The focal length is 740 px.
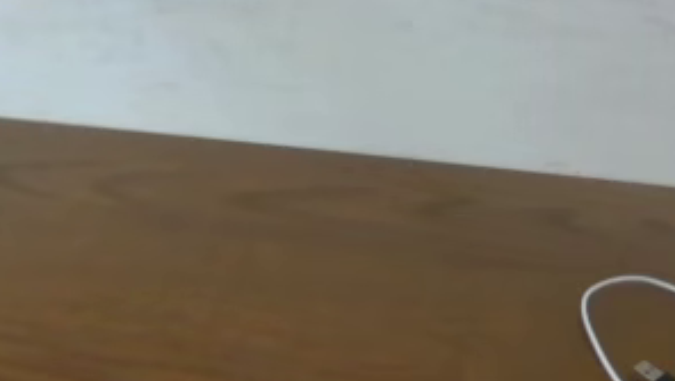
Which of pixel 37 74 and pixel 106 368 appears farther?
pixel 37 74

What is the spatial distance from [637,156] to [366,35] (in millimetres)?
238

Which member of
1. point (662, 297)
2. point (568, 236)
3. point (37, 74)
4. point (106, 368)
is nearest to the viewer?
point (106, 368)

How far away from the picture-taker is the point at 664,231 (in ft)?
1.747

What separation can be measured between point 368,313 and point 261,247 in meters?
0.097

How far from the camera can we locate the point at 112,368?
1.206ft

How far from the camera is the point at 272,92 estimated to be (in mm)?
620

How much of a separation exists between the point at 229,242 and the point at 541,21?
0.287m

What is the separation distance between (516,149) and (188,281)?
30.3 cm

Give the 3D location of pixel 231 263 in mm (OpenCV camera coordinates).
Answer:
(-67, 47, 464)

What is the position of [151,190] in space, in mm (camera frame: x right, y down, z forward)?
(-138, 1, 551)

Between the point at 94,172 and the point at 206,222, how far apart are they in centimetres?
12.1

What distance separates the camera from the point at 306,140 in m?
0.634

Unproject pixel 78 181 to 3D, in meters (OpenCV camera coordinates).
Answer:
(-0.194, -0.006, 0.557)

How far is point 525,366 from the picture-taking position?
387mm

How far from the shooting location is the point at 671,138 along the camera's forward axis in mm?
589

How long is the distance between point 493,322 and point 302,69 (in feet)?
0.921

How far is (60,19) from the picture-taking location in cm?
61.9

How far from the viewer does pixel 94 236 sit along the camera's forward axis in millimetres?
485

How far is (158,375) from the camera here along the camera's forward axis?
0.366m

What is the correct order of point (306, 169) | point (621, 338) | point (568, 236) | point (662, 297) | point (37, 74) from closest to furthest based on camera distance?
1. point (621, 338)
2. point (662, 297)
3. point (568, 236)
4. point (306, 169)
5. point (37, 74)

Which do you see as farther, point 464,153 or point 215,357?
point 464,153
